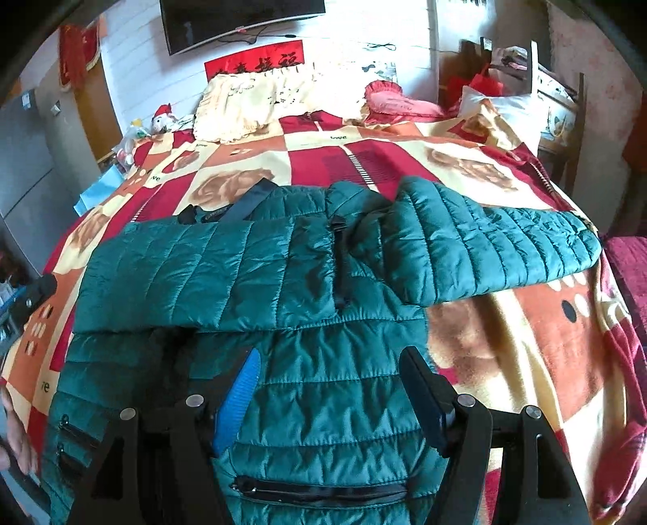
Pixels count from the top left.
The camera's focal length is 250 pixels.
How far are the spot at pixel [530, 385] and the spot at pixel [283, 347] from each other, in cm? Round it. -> 22 cm
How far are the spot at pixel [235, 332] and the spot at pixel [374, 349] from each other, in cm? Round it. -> 12 cm
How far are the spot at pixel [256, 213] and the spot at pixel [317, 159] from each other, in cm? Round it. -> 26 cm
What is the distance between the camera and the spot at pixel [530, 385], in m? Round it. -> 0.15 m
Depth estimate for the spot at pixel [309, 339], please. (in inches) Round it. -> 8 in
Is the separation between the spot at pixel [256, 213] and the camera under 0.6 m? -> yes
